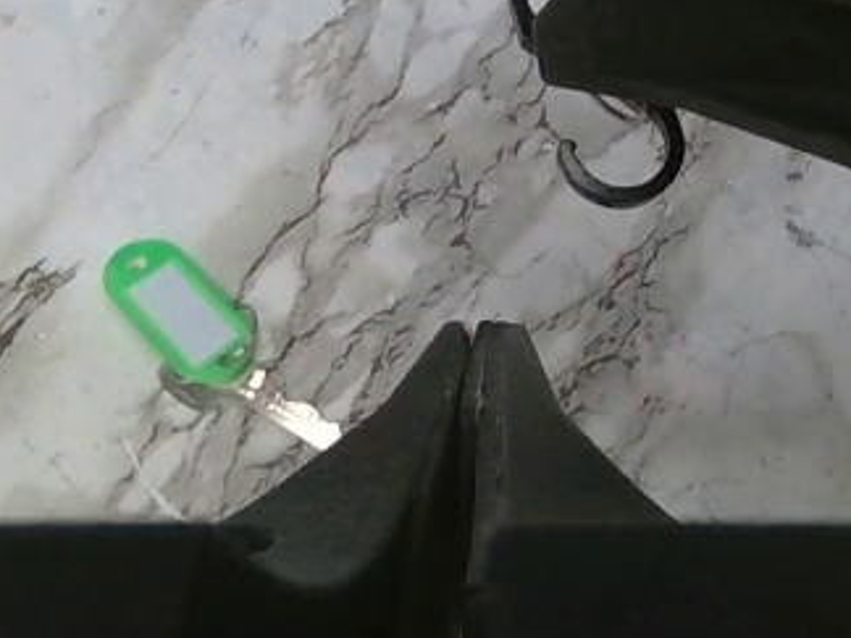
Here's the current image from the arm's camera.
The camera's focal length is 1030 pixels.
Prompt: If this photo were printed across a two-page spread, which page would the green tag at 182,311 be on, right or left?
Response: left

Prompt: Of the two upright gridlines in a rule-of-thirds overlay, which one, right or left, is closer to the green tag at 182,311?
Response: left

